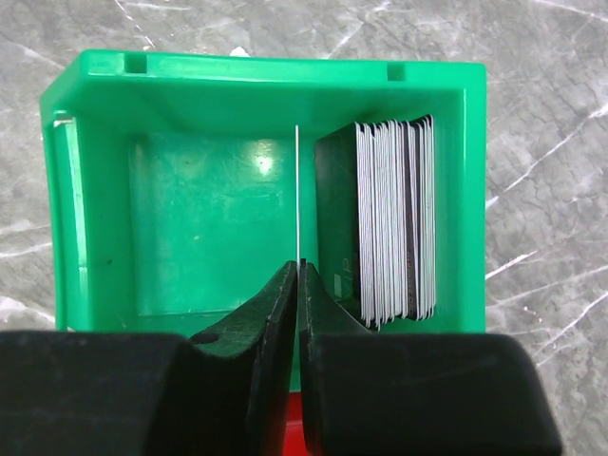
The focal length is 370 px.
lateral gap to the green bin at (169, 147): left 7.1cm
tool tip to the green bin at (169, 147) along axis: 7.7cm
